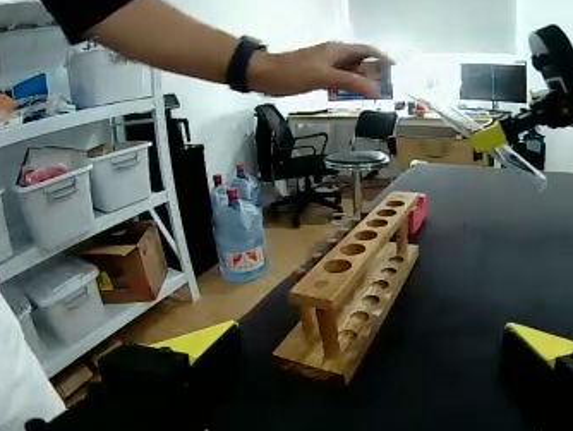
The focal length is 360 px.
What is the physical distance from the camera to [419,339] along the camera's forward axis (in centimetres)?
29.9

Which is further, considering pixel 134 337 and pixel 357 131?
pixel 357 131

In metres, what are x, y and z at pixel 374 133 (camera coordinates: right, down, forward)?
(0.485, -0.461, 1.937)

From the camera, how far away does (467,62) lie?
229.8cm

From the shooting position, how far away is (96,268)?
1342mm

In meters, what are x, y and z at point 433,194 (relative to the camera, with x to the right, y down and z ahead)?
(0.290, -0.040, 0.675)

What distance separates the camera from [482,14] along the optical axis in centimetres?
209.6

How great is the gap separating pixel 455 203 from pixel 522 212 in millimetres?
129

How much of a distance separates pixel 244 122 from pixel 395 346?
2479 millimetres

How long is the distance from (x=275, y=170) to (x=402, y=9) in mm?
1665

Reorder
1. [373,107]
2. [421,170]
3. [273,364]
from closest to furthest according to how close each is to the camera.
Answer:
[273,364] < [421,170] < [373,107]

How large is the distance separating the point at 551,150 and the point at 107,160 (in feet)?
9.533

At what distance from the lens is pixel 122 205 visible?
140.2 cm

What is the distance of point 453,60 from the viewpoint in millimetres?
2380

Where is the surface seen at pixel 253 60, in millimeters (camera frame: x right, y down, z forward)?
(-44, -174, 387)

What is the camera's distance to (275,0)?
2529 millimetres

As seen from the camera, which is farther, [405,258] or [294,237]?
[294,237]

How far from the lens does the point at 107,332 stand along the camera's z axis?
1356mm

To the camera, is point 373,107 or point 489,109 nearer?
point 489,109

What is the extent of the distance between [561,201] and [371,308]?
1.693 ft

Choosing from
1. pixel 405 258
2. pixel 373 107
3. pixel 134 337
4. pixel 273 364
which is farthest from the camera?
pixel 373 107

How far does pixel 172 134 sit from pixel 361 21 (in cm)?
193.1

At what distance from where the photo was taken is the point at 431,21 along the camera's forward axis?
2375 mm
